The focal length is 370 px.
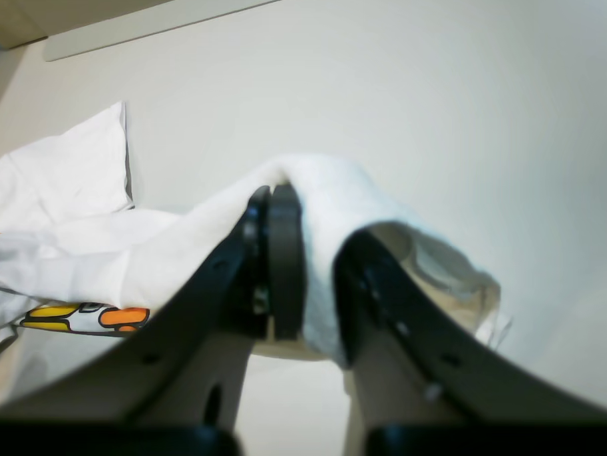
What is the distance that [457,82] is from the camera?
1.042ft

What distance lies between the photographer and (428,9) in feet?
1.19

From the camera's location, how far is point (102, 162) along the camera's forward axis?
400 mm

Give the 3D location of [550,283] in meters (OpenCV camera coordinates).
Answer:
(0.162, 0.036, 0.231)

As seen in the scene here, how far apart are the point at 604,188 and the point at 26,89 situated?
67.9 centimetres

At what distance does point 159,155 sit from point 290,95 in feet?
0.49

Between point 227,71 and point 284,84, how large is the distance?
0.256ft

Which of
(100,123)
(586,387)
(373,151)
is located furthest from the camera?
(100,123)

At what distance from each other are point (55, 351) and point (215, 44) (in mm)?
359

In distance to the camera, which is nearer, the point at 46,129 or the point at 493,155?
the point at 493,155

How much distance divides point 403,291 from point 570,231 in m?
0.23

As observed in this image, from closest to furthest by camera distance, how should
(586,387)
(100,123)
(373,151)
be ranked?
(586,387) → (373,151) → (100,123)

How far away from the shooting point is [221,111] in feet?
1.27

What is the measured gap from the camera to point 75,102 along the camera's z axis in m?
0.48

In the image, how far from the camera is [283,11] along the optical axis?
0.43 metres

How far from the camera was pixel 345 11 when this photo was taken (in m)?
0.40

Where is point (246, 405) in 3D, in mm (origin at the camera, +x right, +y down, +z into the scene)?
(-39, 124, 257)

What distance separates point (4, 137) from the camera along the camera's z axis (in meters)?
0.49

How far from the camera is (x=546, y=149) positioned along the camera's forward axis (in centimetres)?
27.0

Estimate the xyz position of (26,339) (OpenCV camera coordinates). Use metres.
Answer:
(-0.231, 0.094, 0.314)

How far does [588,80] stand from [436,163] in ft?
0.46

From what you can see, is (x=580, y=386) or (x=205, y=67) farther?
(x=205, y=67)

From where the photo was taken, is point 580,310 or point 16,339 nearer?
point 580,310
